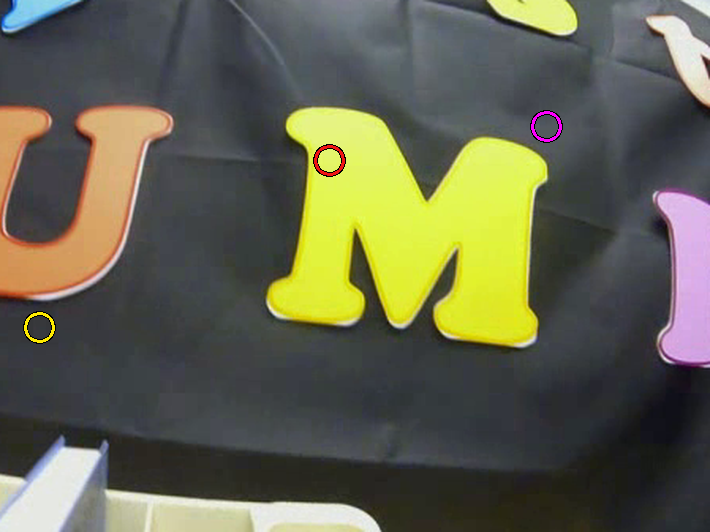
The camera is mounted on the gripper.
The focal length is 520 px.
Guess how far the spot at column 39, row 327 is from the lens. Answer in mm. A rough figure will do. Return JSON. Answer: {"result_mm": 453}
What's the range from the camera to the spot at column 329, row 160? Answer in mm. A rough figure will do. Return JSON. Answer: {"result_mm": 574}
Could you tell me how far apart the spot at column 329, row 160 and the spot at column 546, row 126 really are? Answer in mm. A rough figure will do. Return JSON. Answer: {"result_mm": 319}
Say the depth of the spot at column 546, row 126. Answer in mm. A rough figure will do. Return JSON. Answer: {"result_mm": 644}
